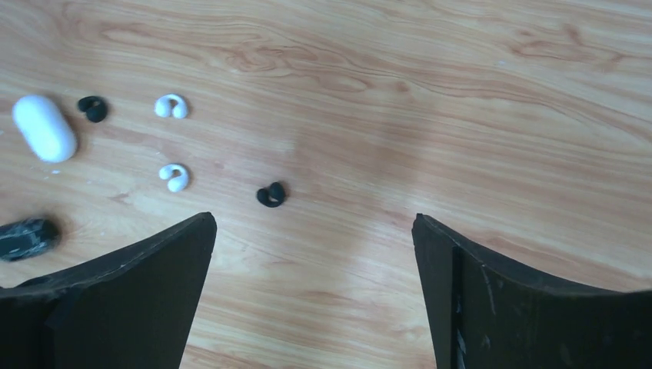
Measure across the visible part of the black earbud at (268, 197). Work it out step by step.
Real size ≈ 2.7 cm
Endpoints: (259, 202), (284, 190)
Size in pixels = √((284 - 259)² + (202 - 190)²) = 28 px
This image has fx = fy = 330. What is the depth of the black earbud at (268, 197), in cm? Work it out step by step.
Distance = focal length · real size / size in pixels = 330 · 2.7 / 28 = 31.8 cm
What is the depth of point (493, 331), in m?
0.075
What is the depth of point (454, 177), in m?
0.291
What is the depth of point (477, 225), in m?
0.294
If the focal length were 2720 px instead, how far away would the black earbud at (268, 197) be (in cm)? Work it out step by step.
Distance = focal length · real size / size in pixels = 2720 · 2.7 / 28 = 262.3 cm
